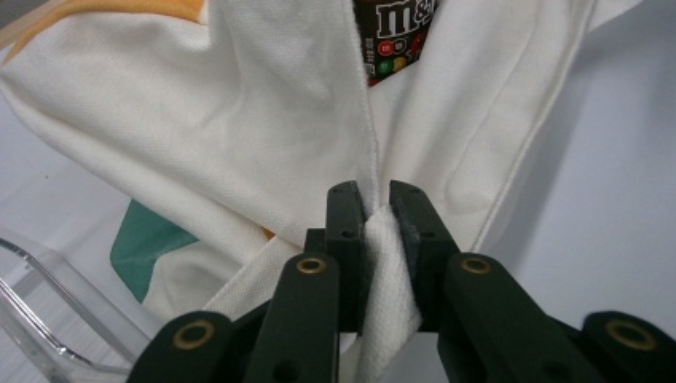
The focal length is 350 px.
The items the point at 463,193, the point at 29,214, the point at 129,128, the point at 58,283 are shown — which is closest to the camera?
the point at 129,128

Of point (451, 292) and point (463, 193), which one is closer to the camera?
point (451, 292)

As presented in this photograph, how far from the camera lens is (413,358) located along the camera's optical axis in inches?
4.96

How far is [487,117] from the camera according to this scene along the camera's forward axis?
6.63 inches

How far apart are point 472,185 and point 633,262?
0.07 meters

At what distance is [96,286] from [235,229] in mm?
102

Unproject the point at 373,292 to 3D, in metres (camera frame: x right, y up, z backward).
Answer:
(0.008, -0.023, -0.078)

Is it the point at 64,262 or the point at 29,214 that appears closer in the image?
the point at 64,262

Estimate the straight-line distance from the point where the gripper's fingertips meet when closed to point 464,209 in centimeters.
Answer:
5.8

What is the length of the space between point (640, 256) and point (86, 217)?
0.27m

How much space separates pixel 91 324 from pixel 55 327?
1.8 centimetres

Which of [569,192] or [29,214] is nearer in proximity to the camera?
[569,192]

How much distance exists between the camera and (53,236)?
0.623 ft

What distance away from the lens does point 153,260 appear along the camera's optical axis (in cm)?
14.5

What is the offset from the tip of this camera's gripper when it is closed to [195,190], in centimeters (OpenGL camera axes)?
(-6.1, 0.8, -1.1)

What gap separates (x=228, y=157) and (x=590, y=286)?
15.5 centimetres

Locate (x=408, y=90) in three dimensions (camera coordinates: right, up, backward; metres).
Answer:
(0.037, 0.053, -0.181)

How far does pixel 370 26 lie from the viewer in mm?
184

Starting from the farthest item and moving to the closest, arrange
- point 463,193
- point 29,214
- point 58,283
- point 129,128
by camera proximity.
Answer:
point 29,214, point 58,283, point 463,193, point 129,128

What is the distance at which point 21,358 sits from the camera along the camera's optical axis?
0.16 metres

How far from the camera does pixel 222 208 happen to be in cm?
12.6

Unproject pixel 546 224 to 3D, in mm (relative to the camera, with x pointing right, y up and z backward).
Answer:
(94, -15, -156)

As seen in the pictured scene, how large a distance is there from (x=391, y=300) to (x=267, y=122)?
0.09 m

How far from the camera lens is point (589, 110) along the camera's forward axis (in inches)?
7.28

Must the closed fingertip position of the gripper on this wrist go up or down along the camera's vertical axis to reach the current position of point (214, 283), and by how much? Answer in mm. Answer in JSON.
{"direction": "down", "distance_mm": 28}

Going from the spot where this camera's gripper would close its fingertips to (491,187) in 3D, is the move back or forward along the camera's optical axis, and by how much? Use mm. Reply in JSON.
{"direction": "forward", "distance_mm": 38}

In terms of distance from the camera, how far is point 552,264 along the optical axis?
0.15 m
